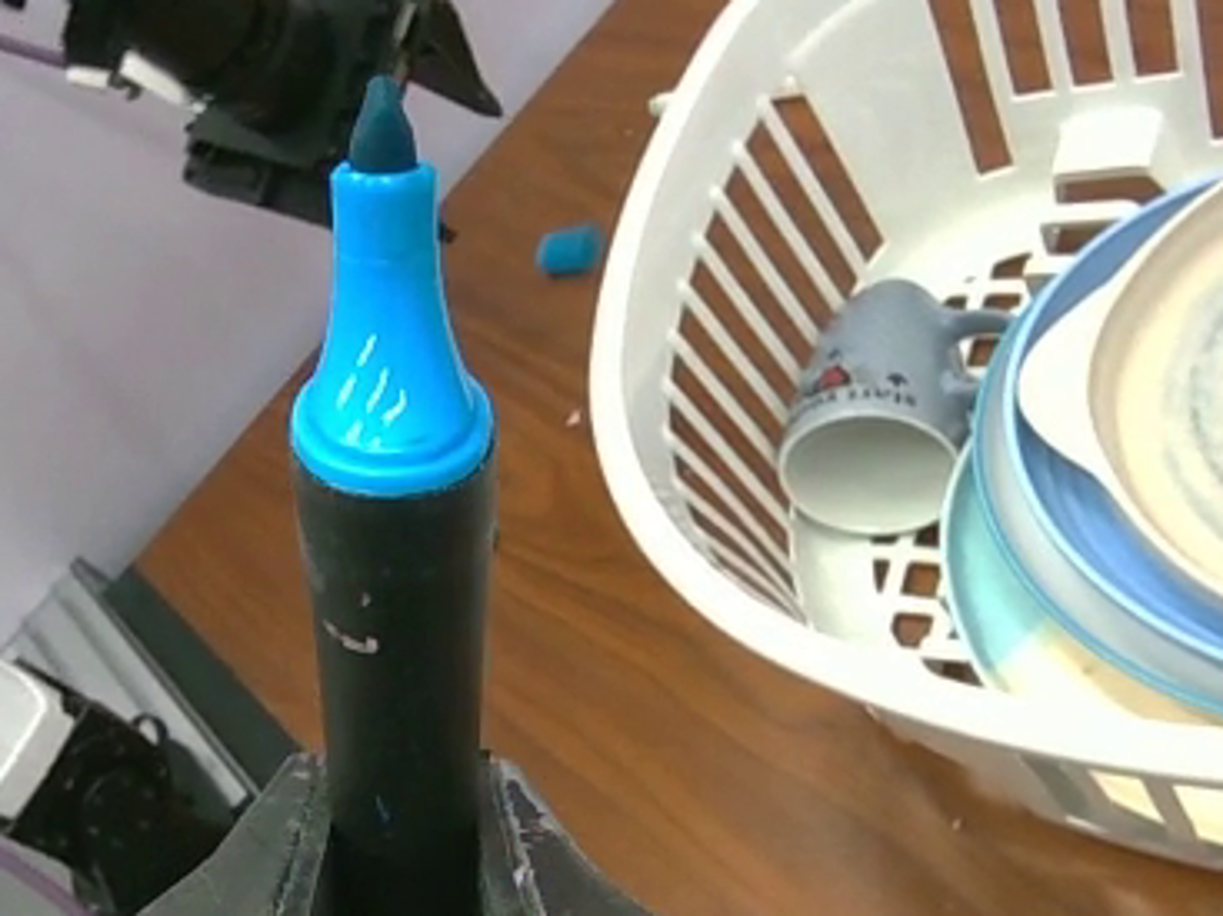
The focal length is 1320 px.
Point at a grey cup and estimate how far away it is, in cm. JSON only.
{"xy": [878, 424], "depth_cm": 47.6}
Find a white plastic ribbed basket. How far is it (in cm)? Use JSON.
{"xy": [951, 81], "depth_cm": 51.5}
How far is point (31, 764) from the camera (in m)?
0.521
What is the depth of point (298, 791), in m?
0.130
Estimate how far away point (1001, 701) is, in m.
0.309
